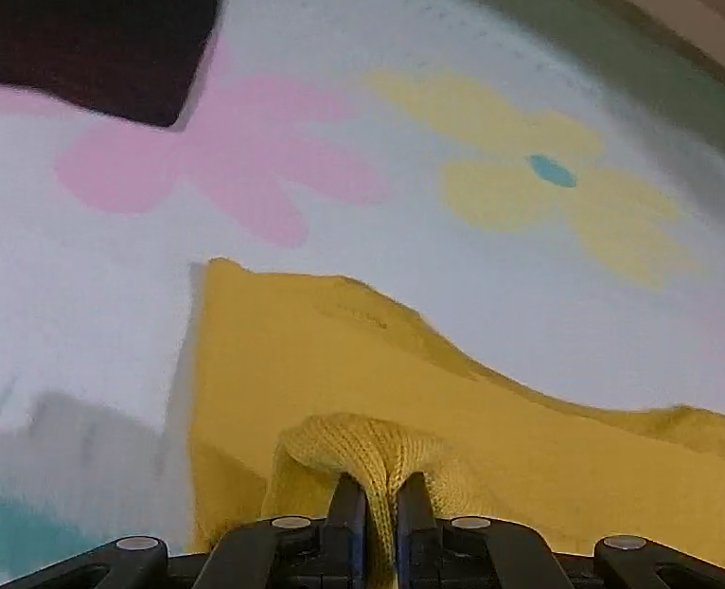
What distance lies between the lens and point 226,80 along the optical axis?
46.8 cm

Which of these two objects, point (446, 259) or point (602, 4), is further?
point (602, 4)

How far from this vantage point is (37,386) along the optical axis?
0.261 meters

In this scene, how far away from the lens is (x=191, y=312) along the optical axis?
12.74 inches

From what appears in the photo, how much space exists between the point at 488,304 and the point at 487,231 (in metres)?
0.073

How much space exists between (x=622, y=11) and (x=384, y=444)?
1074 mm

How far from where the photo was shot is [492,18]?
788 millimetres

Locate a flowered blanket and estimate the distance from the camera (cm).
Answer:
[486, 8], 80.3 cm

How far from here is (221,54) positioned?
1.601 feet

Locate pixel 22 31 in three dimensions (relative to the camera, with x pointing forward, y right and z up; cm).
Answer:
(39.2, -21.5, 16.9)

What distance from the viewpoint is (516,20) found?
32.25 inches

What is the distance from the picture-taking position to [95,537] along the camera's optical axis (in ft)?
0.756

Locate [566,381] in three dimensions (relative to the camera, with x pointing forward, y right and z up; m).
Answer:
(0.408, 0.121, -0.051)

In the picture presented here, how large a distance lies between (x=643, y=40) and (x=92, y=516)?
3.477 ft

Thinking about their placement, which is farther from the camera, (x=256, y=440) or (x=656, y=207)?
(x=656, y=207)

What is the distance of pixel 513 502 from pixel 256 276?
16.8 cm

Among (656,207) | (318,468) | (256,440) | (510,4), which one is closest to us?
(318,468)

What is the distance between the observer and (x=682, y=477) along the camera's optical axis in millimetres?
387
